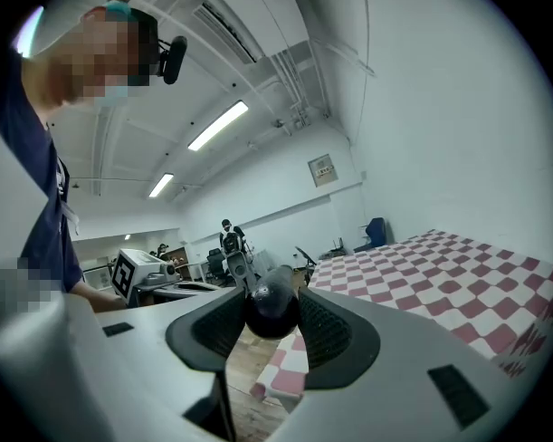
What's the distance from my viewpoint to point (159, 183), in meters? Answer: It's roughly 2.460 meters from the lens.
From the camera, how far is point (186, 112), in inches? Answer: Its depth is about 67.3 inches.
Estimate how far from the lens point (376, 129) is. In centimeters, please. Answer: Its depth is about 111.8 centimeters.
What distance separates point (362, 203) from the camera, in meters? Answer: It's 2.394 meters away.
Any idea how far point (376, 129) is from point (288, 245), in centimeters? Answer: About 267.9 centimeters, straight-line.
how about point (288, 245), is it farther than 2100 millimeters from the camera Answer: yes
